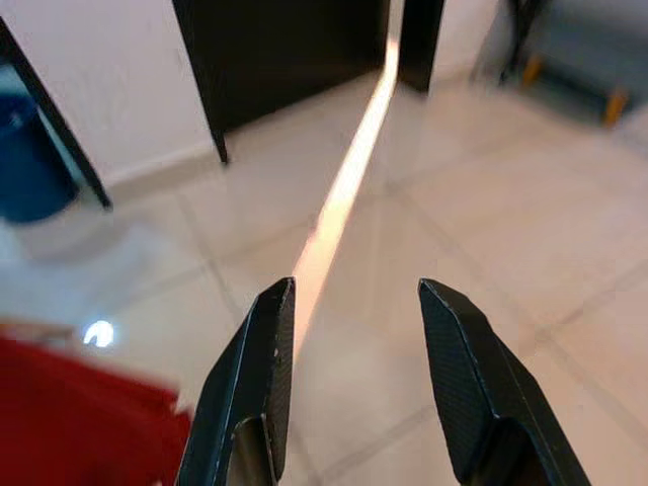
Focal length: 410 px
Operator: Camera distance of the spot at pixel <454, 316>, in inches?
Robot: 3.4 in.
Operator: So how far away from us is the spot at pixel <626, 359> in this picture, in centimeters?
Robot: 82.2 cm.
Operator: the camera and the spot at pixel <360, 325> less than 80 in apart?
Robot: Yes.
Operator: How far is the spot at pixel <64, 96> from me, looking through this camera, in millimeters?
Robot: 965 mm.
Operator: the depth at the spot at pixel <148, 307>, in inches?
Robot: 35.6 in.
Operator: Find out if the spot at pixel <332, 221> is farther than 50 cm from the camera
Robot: Yes.
